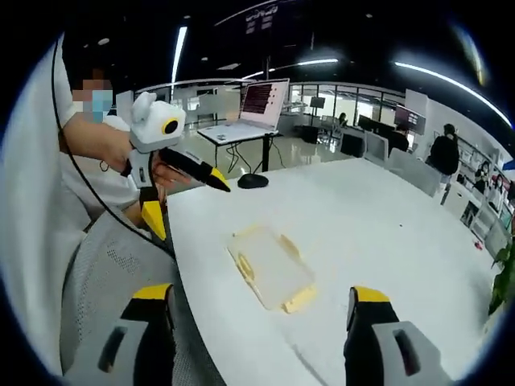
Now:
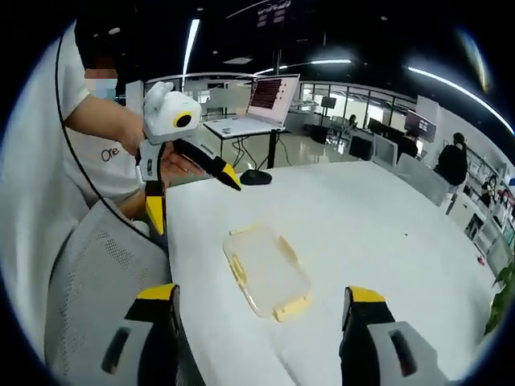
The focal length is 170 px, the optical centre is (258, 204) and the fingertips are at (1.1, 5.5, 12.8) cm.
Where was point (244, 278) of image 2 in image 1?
[251, 275]
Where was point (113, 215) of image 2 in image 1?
[122, 224]
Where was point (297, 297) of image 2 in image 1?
[302, 288]
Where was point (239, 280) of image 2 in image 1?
[247, 277]
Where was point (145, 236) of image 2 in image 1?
[153, 242]
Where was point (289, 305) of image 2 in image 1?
[296, 297]
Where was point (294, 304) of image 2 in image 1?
[300, 295]
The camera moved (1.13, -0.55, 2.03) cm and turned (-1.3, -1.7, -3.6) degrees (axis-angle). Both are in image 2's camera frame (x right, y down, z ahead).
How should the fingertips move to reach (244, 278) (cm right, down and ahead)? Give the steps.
Same point in image 1: (251, 275)
Lens distortion: small
Corrected for the turn = (251, 275) rotated by (1.3, 1.7, 3.6) degrees = (252, 270)
Shift in x = 252 - 244 = 8 px, too small to triangulate
Depth ≈ 23.9 cm
Right of the camera ≈ -2.1 cm
Down from the camera ≈ 11.2 cm
Offset = (right, down, depth) - fingertips = (-2.1, 11.2, 23.9) - (1.1, 5.5, 12.8) = (-3.2, 5.7, 11.1) cm
Between the fingers? no
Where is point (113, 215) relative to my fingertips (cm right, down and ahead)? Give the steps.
Same point in image 1: (122, 224)
Lens distortion: too large to triangulate
Depth ≈ 20.8 cm
Right of the camera ≈ -24.2 cm
Down from the camera ≈ 1.8 cm
Offset = (right, down, depth) - fingertips = (-24.2, 1.8, 20.8) - (1.1, 5.5, 12.8) = (-25.3, -3.7, 8.0) cm
Between the fingers? no
